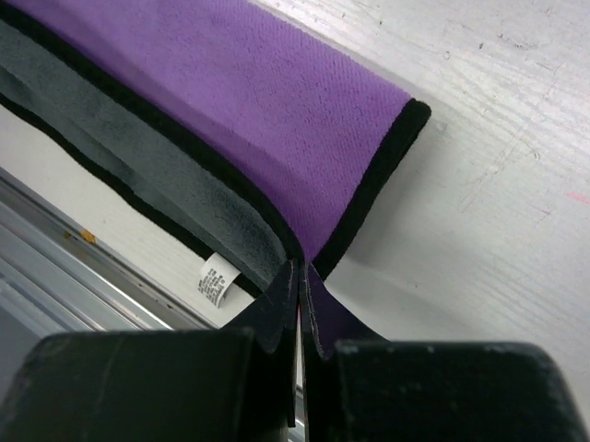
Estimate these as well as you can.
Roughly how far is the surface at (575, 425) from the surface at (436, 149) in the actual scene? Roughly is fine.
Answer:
0.16 m
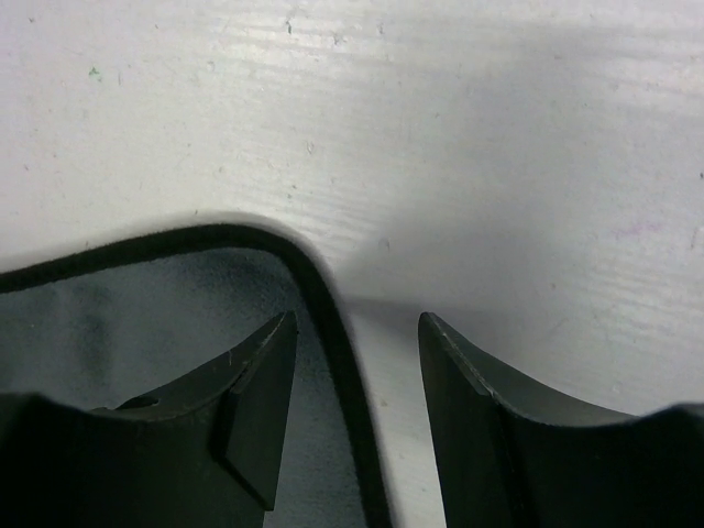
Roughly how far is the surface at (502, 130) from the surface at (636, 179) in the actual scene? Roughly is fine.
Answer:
0.04 m
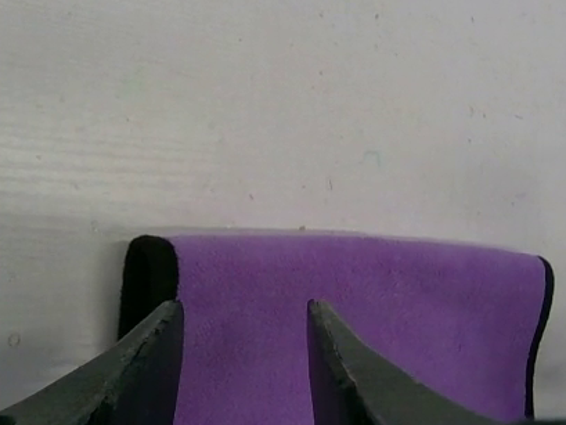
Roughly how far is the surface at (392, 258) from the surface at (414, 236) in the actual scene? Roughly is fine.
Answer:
0.04 m
